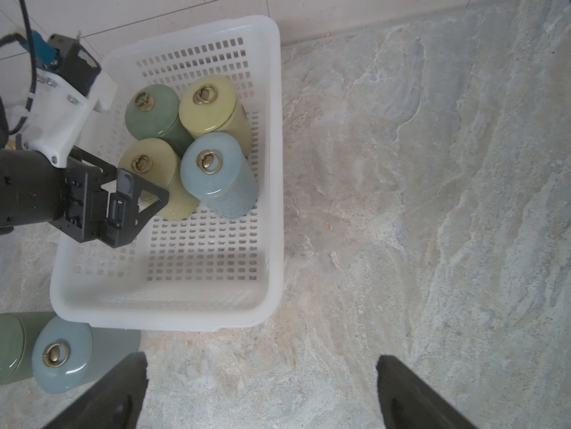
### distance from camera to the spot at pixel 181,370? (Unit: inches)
11.9 in.

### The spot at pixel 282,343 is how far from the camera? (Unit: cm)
30.0 cm.

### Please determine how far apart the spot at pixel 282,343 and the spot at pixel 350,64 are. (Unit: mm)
405 mm.

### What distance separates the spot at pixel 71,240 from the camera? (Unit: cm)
26.8 cm.

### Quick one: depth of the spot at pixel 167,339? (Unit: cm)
31.6 cm.

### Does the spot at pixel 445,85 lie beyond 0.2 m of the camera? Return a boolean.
True

